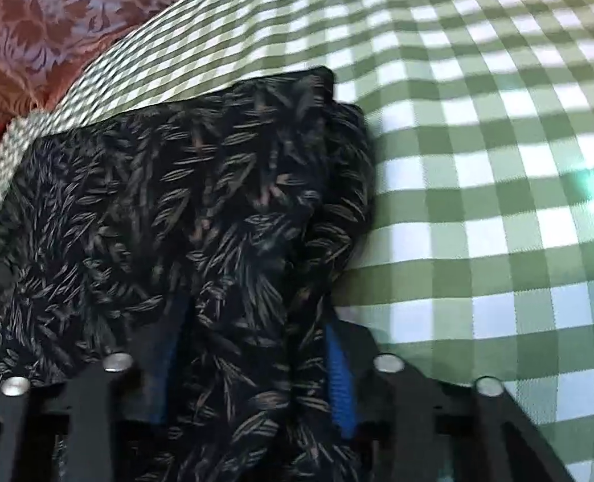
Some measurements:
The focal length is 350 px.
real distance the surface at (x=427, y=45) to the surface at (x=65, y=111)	459 mm.
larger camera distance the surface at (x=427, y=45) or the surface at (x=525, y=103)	The surface at (x=427, y=45).
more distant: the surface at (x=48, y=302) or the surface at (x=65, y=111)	The surface at (x=65, y=111).
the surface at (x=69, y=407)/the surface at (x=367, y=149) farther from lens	The surface at (x=367, y=149).
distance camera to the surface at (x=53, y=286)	142 mm.
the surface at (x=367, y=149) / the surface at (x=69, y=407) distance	126 mm.
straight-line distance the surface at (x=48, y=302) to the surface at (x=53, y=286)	9 mm.
